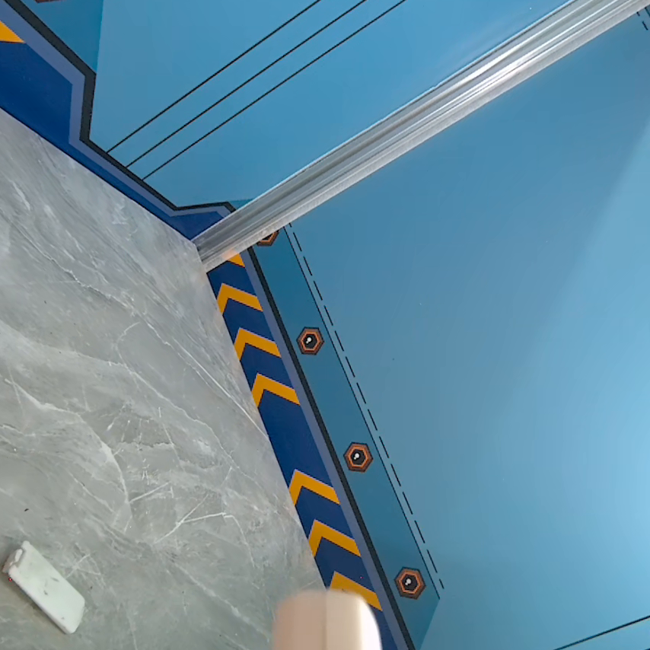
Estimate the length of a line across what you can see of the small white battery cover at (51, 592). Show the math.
Actual size ≈ 6.2 cm
Edges: (11, 552), (81, 621)
Size in pixels = √((81 - 11)² + (621 - 552)²) = 98 px
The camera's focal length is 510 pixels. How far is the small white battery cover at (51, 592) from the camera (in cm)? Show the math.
Depth = focal length × actual size / size in pixels = 510 × 6.2 / 98 = 32.3 cm
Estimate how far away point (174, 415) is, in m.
0.554
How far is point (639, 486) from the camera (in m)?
0.715
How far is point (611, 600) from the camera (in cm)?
71.8
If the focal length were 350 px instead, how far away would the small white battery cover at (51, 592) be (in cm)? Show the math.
Depth = focal length × actual size / size in pixels = 350 × 6.2 / 98 = 22.1 cm
